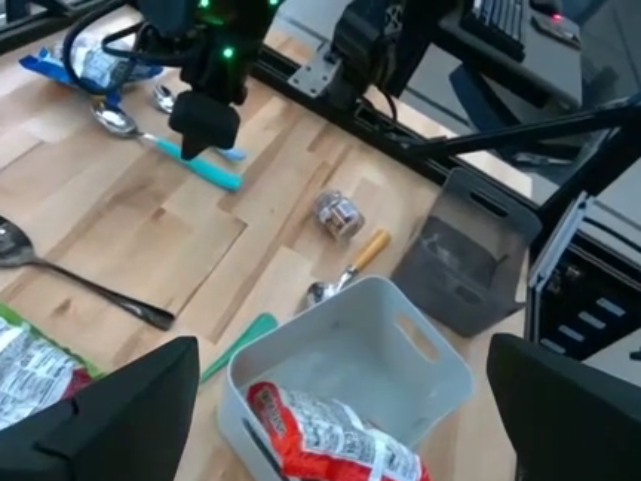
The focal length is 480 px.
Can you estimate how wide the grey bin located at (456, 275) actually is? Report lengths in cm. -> 13.9 cm.
